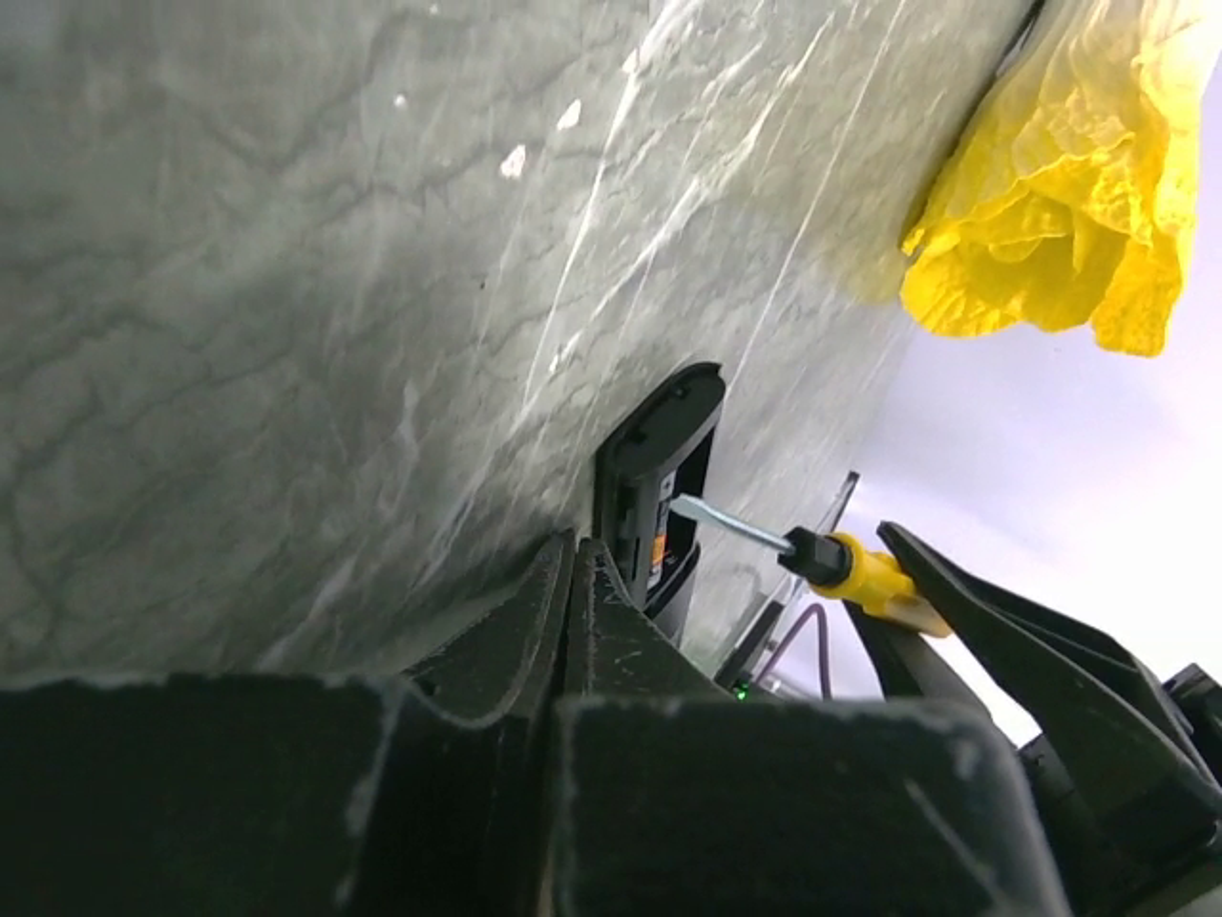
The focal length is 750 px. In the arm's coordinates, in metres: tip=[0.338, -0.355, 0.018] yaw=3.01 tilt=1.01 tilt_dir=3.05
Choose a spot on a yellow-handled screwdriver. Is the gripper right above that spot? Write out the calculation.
Yellow-handled screwdriver: pixel (854, 574)
Where the gripper would land: (559, 541)
Error right in the image ~ 0.062 m
Error up in the image ~ -0.048 m
Image right, in the arm's axes = (cos(yaw), sin(yaw)) = (cos(3.01), sin(3.01)) = (-0.991, 0.131)
Image up, in the arm's axes = (-sin(yaw), cos(yaw)) = (-0.131, -0.991)
Move = error right * image right + error up * image up = 0.062 * (-0.991, 0.131) + (-0.048) * (-0.131, -0.991) = (-0.055, 0.056) m
Target = tip + move = (0.338, -0.355) + (-0.055, 0.056) = (0.283, -0.299) m
Length of the move = sqrt((-0.055)**2 + 0.056**2) = 0.078 m
Lined up (within 0.02 m)? 0.078 >= 0.02, so no
